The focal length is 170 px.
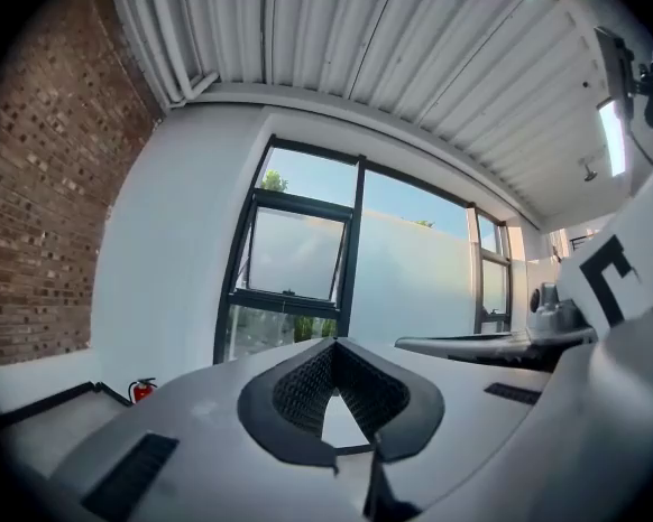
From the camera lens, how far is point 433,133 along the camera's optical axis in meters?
1.305

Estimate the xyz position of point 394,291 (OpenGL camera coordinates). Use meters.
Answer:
(0.610, -0.282, -1.451)

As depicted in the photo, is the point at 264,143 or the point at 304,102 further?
the point at 264,143

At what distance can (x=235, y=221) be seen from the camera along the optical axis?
3.838 ft

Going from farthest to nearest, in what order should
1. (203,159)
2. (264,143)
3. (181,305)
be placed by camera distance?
(264,143), (203,159), (181,305)

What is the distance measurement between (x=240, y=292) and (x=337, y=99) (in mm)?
1840

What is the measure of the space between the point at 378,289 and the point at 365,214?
0.694m

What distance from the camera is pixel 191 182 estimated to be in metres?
0.957

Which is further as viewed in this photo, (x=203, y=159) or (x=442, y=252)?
(x=442, y=252)

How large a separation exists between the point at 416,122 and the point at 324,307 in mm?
1930

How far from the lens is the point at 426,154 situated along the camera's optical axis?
1.382m

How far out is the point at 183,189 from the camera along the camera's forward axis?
93.9 cm

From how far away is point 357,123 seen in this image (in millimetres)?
1261

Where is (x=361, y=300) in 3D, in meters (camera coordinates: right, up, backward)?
(0.294, -0.335, -1.381)

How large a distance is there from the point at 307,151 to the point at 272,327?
1.663m

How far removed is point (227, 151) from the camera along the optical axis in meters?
1.035

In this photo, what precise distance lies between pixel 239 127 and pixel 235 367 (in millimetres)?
1682

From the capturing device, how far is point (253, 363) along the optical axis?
7.1 centimetres

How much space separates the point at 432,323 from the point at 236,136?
2449 mm

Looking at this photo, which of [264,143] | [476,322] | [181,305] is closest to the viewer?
[181,305]

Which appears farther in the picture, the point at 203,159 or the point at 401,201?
the point at 401,201

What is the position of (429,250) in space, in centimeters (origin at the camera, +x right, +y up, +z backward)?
(106.7, 10.6, -159.2)

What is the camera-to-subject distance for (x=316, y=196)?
4.816 ft
